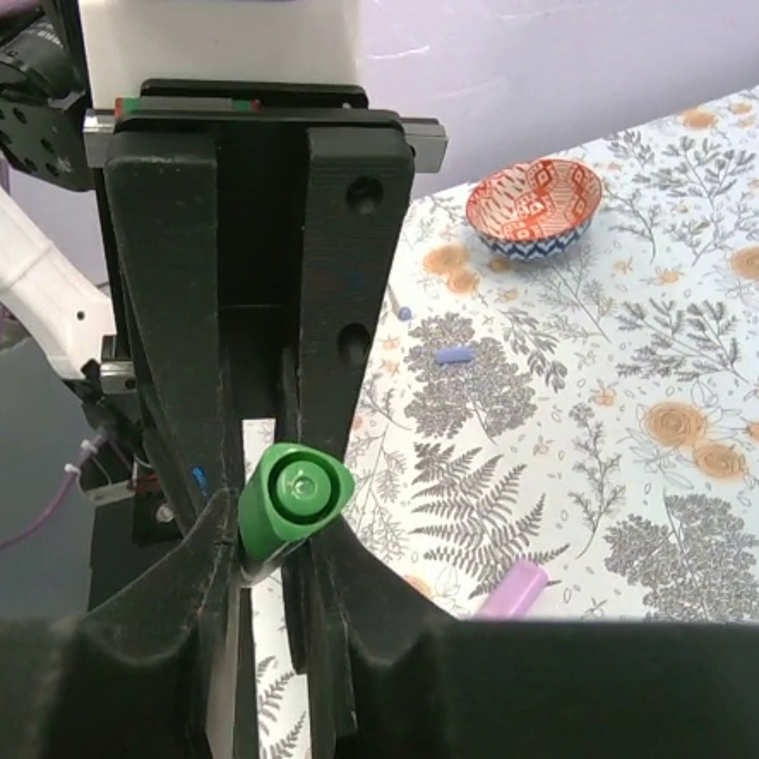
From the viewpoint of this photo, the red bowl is 25.6 in away.
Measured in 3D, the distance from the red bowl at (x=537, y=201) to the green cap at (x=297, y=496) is 25.5 in.
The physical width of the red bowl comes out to 4.5 in.
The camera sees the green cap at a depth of 3.7 in.
